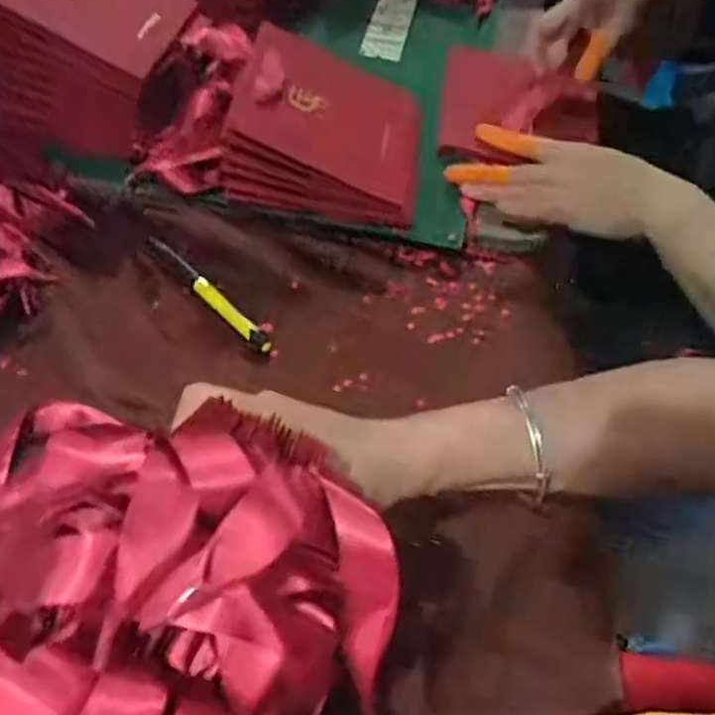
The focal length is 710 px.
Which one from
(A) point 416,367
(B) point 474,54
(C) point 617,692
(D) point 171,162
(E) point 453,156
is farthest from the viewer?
(B) point 474,54

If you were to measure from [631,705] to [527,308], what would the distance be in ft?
0.88

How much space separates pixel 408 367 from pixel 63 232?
0.26 meters

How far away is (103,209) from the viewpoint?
1.673 ft

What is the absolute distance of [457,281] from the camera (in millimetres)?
518

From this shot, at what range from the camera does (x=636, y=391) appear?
0.34 m

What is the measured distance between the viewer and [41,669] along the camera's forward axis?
0.20 metres

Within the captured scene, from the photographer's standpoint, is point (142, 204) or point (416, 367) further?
point (142, 204)

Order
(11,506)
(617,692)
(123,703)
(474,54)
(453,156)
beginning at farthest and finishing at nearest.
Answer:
(474,54), (453,156), (11,506), (617,692), (123,703)

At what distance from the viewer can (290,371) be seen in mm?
465

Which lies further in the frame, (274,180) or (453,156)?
(453,156)

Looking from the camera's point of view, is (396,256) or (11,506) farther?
(396,256)

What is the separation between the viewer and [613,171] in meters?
0.53

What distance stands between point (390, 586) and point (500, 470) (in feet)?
0.34

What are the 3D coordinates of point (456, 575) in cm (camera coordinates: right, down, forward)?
(5.3, 11.7, 38.0)

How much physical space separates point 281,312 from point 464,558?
0.671 feet

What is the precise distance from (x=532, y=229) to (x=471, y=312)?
0.09 m

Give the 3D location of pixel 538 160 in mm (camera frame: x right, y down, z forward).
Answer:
(142, -154, 551)

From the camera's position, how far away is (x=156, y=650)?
0.713ft

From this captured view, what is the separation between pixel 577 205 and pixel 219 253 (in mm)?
270

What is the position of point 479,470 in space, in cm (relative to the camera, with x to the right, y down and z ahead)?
(5.8, 5.4, 33.5)

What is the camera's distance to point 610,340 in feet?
1.79

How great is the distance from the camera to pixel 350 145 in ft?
1.73
